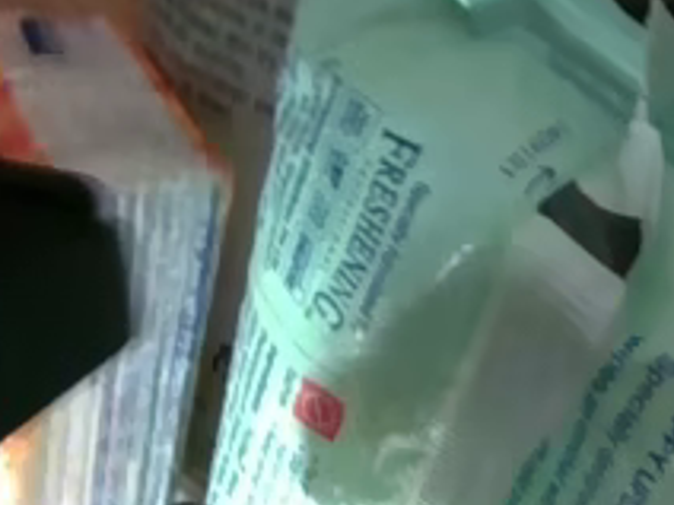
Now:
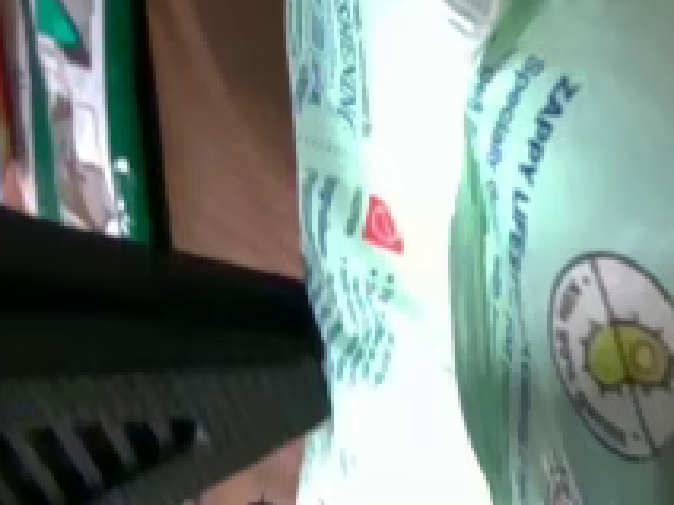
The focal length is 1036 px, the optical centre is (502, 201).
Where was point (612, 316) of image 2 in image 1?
moved
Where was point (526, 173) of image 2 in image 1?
moved
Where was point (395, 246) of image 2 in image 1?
moved
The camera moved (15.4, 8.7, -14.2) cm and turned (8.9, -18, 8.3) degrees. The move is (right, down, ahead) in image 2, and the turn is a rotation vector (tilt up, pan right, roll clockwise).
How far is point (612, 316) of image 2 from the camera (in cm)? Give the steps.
In image 1: it moved, so can't triangulate
Estimated depth ≈ 6.5 cm
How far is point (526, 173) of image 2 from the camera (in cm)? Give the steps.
In image 1: it moved, so can't triangulate
Estimated depth ≈ 6.8 cm
